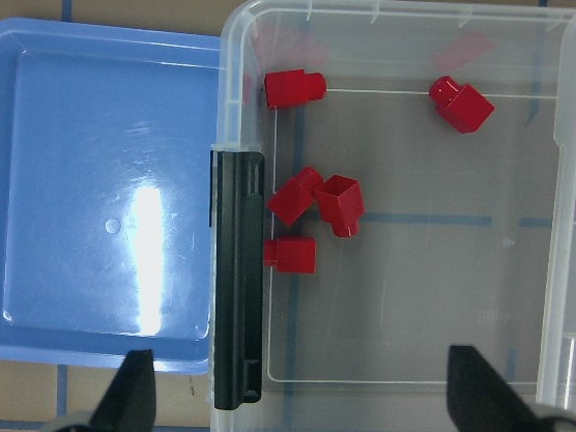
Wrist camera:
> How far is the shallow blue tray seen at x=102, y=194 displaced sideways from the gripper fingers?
17.8cm to the left
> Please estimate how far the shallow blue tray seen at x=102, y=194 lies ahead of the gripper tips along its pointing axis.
33.4cm
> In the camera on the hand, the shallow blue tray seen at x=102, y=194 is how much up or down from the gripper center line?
1.0cm up
